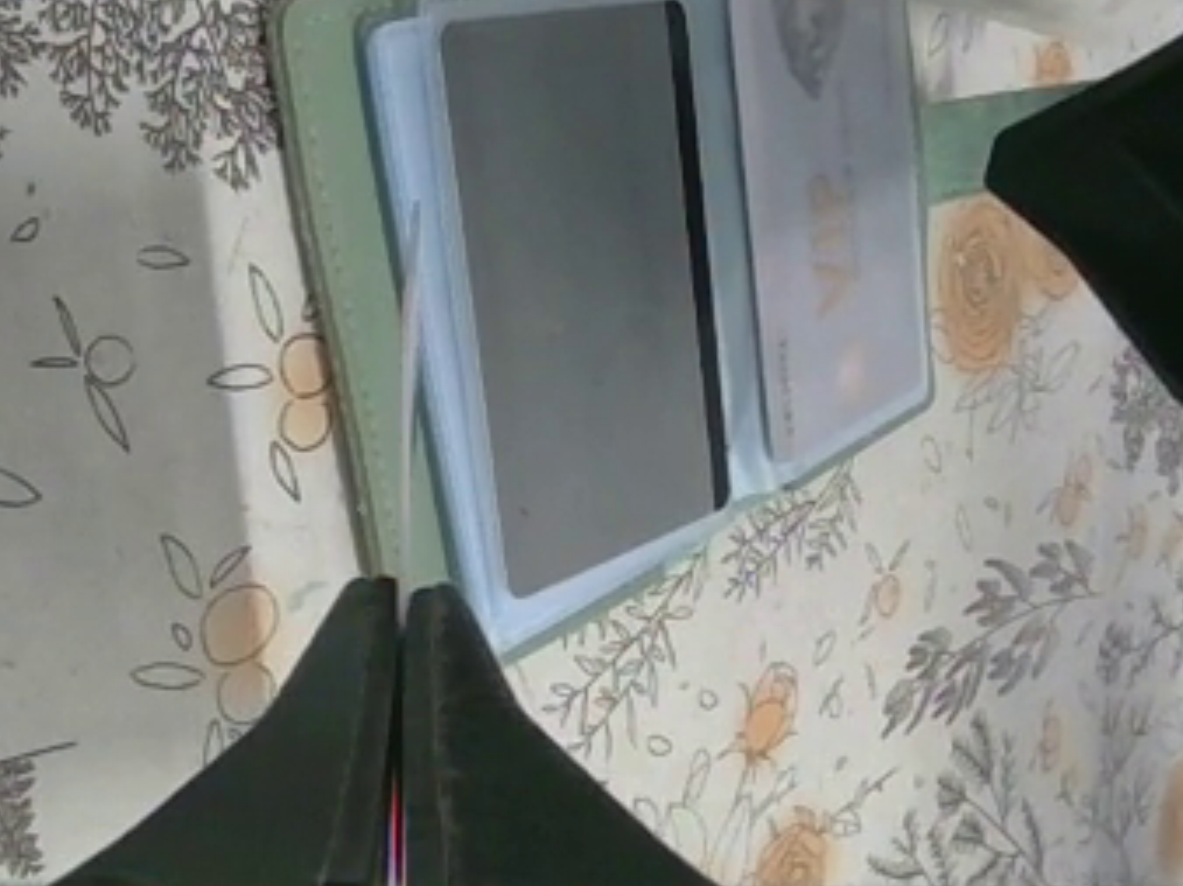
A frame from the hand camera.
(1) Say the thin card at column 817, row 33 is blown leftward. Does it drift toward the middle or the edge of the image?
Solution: The middle
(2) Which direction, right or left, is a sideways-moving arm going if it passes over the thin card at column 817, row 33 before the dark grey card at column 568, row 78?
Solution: Left
